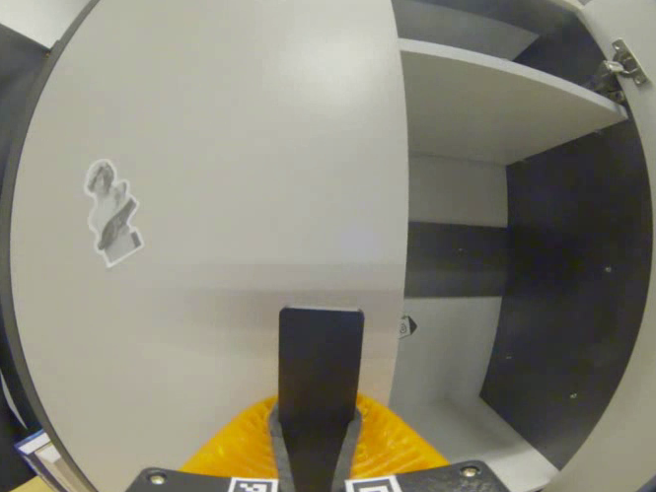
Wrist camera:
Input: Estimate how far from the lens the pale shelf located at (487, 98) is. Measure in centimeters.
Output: About 23.8 centimetres
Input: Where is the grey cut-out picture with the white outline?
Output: It is stuck on the closed pale door on the left.
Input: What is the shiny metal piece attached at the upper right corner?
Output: A door hinge.
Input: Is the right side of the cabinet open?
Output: Yes, the right side is open and its inside can be seen.
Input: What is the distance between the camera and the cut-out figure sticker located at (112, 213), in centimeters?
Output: About 14.7 centimetres
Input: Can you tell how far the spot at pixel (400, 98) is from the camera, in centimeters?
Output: About 15.3 centimetres
